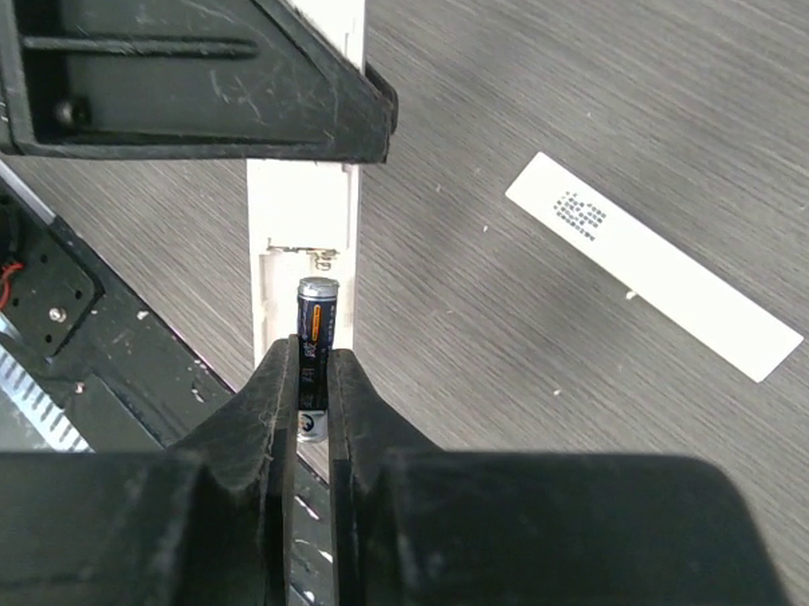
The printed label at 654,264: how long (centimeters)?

around 15.1 cm

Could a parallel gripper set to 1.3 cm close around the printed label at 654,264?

no

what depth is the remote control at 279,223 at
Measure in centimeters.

around 15.4 cm

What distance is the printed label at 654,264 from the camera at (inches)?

around 11.4 in

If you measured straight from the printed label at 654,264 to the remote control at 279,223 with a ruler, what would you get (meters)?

around 0.222 m

